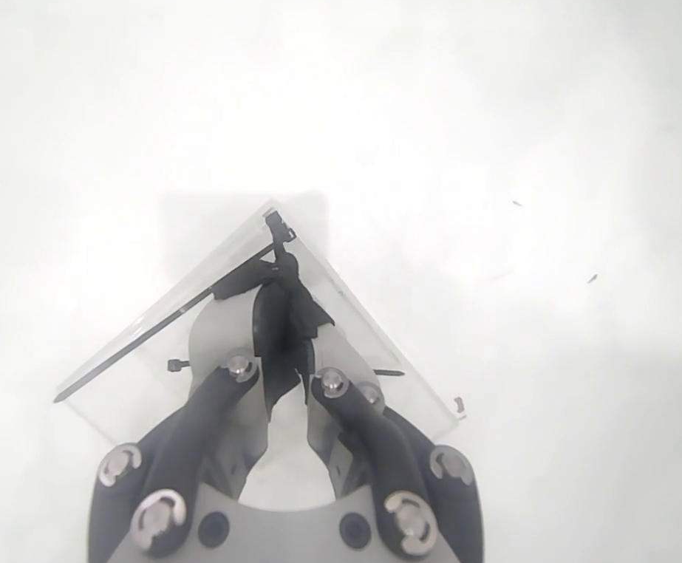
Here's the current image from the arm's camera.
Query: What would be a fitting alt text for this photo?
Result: Robot gripper over a clear container with black cable ties
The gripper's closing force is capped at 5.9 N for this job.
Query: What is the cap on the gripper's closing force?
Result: 5.9 N
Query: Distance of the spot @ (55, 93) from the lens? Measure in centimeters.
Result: 11.3 centimetres
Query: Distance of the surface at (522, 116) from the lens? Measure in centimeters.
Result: 14.3 centimetres
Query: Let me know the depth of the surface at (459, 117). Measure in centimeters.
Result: 13.9 centimetres
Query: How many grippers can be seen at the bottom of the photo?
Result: One
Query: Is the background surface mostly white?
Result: Yes, it is
